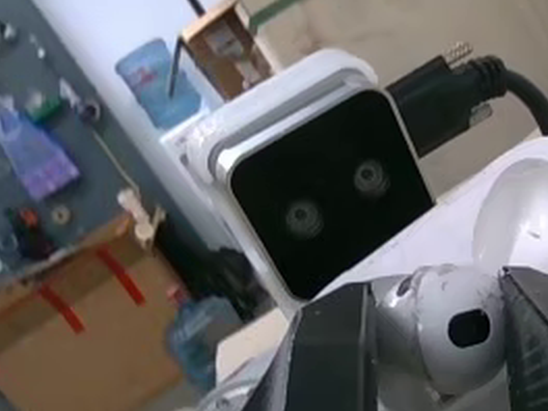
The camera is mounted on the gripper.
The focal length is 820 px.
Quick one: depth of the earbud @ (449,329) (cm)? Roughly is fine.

10 centimetres.

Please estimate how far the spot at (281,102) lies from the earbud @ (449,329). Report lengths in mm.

102 millimetres.

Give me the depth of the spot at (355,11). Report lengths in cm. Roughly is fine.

94 centimetres.

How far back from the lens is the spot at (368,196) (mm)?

189 millimetres.

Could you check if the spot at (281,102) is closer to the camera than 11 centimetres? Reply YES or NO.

NO.

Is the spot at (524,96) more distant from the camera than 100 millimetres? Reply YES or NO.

YES.

